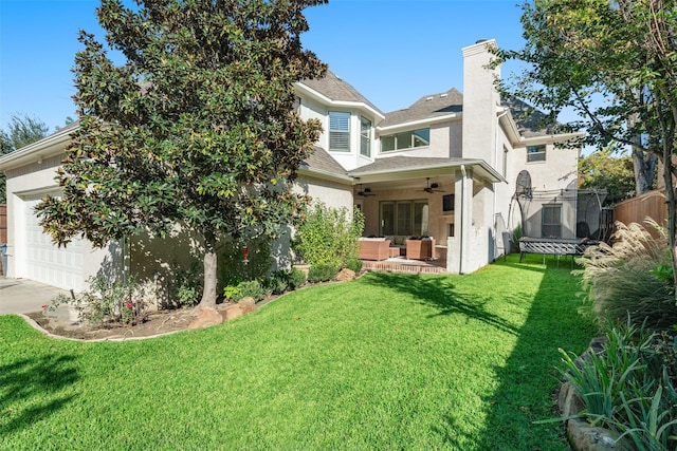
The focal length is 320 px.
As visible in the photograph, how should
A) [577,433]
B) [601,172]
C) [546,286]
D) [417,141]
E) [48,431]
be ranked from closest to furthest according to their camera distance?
[577,433] < [48,431] < [546,286] < [417,141] < [601,172]

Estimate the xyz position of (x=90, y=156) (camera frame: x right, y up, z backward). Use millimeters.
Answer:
(-4120, 1142, -5371)

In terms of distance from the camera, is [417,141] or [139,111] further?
[417,141]

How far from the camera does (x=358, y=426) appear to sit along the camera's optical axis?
9.79ft

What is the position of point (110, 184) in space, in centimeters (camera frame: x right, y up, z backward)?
(-361, 65, -512)

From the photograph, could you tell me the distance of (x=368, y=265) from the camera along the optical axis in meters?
12.3

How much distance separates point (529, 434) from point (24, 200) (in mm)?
15113

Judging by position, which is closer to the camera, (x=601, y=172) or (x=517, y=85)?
(x=517, y=85)

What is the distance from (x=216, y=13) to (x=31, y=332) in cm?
670

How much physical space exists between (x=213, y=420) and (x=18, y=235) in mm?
12847

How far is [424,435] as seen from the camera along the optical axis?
2.80 m

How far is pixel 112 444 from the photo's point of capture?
2.86m

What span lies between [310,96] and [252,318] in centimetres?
916

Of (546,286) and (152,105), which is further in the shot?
(546,286)

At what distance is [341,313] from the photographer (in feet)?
21.0

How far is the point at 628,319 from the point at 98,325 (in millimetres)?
8165

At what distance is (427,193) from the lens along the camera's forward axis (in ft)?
53.6

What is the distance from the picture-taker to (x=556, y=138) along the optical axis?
18031 millimetres

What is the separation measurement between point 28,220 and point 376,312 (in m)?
12.4

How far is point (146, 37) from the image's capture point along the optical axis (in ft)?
18.8

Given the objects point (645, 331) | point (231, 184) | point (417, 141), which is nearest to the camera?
point (645, 331)

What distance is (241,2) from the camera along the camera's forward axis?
6.09m

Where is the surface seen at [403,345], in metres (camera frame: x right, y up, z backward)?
(0.94, -1.74, -4.67)
